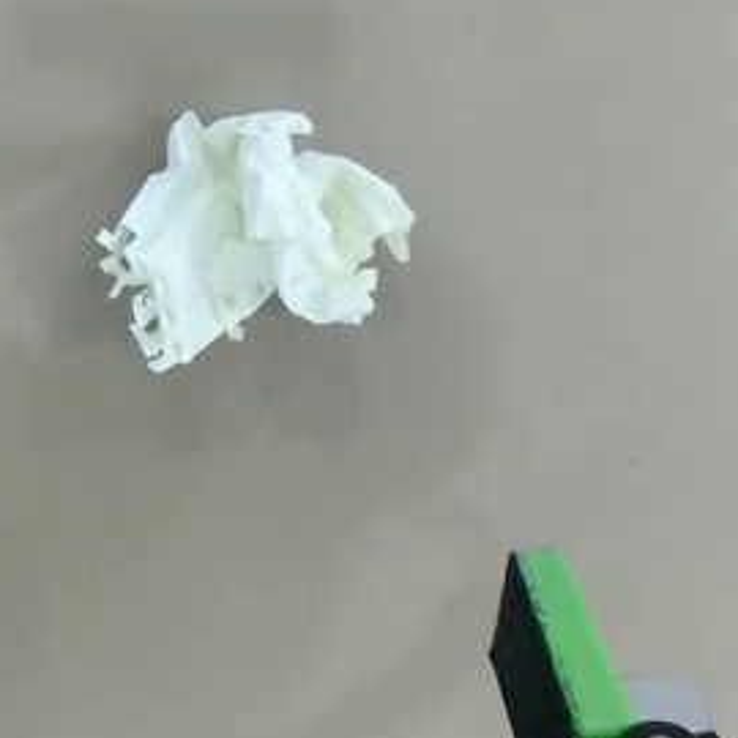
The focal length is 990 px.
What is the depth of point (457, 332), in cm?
26.3
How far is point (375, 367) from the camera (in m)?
0.262
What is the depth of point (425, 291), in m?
0.261
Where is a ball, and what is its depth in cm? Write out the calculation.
Location: (250, 236)
Endpoints: (101, 259), (393, 189)
Apparent size = √((393 − 101)² + (259 − 189)²) = 300 px
Actual size ≈ 7.3 cm
Distance from the camera = focal length × actual size / apparent size = 990 × 7.3 / 300 = 24.1 cm
